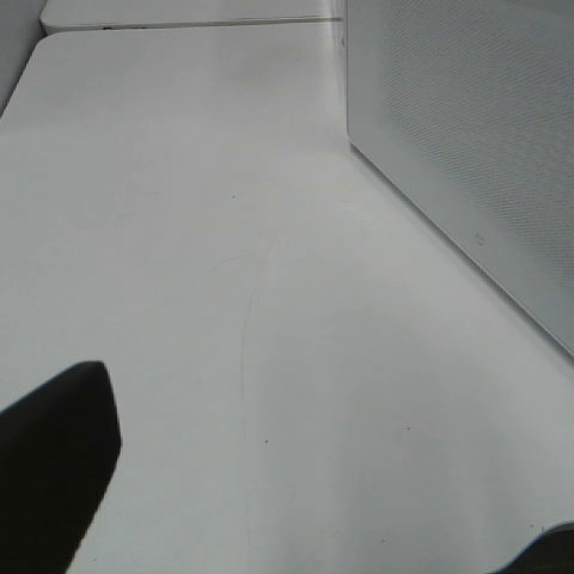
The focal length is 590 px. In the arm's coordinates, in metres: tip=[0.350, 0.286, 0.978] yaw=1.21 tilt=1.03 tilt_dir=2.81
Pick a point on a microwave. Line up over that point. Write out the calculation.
Microwave: pixel (545, 157)
Going straight down, the gripper lands: below the picture
Error right in the picture ≈ 0.109 m
Error up in the picture ≈ 0.206 m
Picture right, in the arm's axes = (cos(yaw), sin(yaw)) = (cos(1.21), sin(1.21)) = (0.353, 0.936)
Picture up, in the arm's axes = (-sin(yaw), cos(yaw)) = (-0.936, 0.353)
Move = error right · picture right + error up · picture up = 0.109 · (0.353, 0.936) + 0.206 · (-0.936, 0.353) = (-0.154, 0.175) m
Goal = tip + move = (0.350, 0.286) + (-0.154, 0.175) = (0.196, 0.461) m
Length of the move = √((-0.154)² + 0.175²) = 0.233 m
Lined up before moving (within 0.02 m)? 0.233 ≥ 0.02, so no
